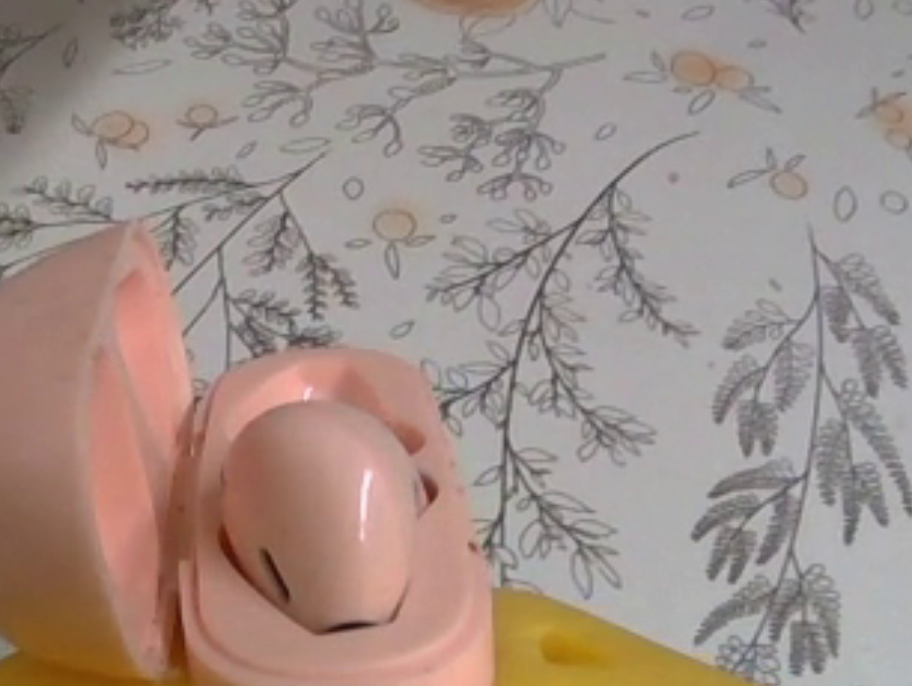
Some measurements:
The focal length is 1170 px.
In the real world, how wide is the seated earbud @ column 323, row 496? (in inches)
0.5
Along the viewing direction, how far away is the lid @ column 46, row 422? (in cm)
6.7
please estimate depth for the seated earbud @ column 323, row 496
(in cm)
7.1
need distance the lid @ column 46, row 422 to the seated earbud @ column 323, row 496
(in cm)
1.7
